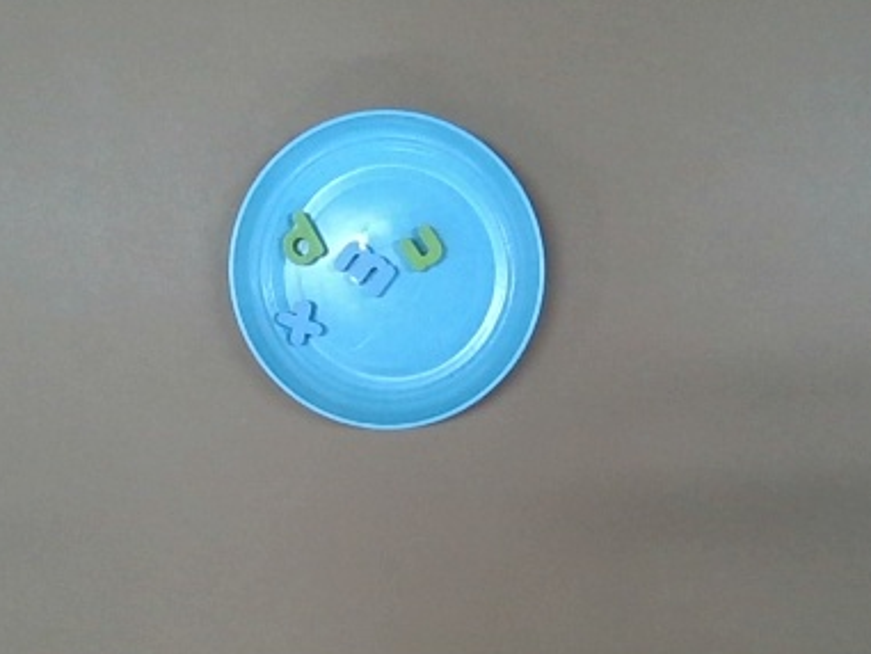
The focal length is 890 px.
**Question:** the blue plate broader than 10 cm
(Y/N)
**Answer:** Y

